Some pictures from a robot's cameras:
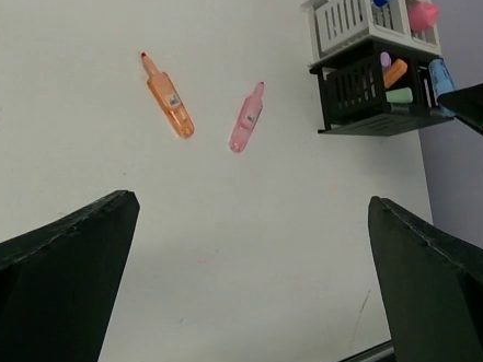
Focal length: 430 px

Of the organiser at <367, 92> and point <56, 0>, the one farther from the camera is the organiser at <367, 92>.
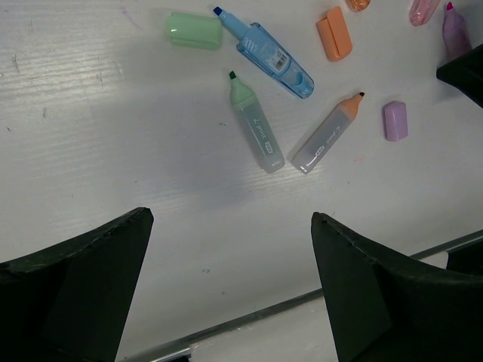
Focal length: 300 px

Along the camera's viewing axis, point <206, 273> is 32.6 cm out.
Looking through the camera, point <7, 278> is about 6.2 cm away.
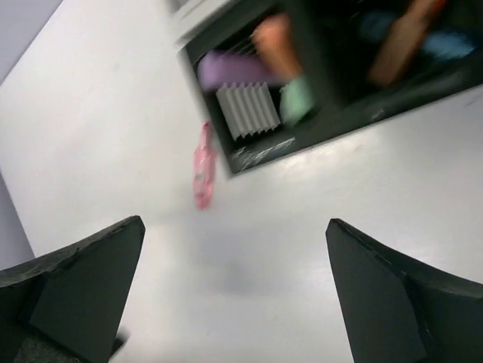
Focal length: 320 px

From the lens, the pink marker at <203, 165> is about 41.9 cm away.
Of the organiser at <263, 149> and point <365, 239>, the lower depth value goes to point <365, 239>.
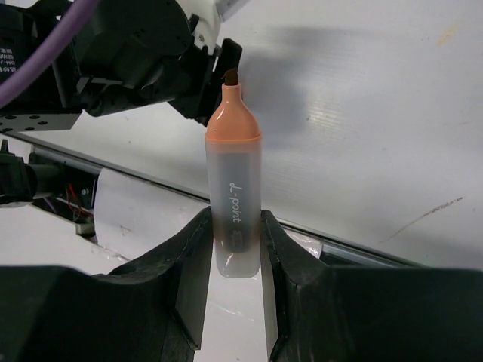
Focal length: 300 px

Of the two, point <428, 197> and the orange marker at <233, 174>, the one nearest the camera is the orange marker at <233, 174>.
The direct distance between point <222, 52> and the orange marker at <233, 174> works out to 22.0 cm.
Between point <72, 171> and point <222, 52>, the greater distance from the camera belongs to point <72, 171>.
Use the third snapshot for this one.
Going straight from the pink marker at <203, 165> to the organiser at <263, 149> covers 20.5 cm.
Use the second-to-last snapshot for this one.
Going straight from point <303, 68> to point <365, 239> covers 12.3 cm.
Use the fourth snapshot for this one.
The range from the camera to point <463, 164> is 31.6 cm.
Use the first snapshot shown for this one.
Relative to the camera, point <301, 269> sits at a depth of 61.6 cm.
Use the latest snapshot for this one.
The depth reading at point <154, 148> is 48.3 cm.
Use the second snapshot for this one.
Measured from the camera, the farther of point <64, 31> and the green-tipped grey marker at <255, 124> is the green-tipped grey marker at <255, 124>.
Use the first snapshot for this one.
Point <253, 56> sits 62.0 cm from the camera.
